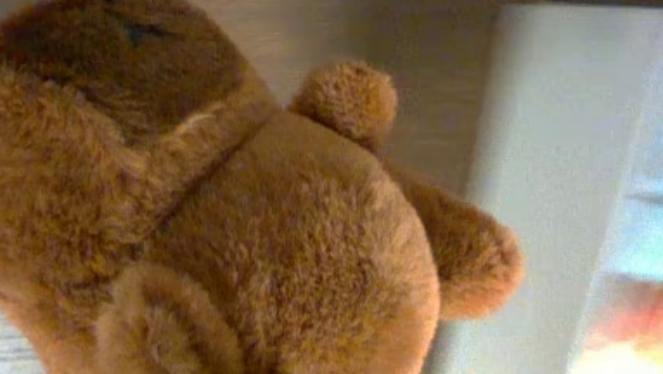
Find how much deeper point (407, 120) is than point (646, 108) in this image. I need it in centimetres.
8.5cm

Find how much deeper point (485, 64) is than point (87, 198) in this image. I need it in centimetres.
15.8cm

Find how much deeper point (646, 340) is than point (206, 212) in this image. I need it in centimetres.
13.5cm

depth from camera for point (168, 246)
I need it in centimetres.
8.3cm

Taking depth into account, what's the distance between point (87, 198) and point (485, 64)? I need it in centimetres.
19.2cm

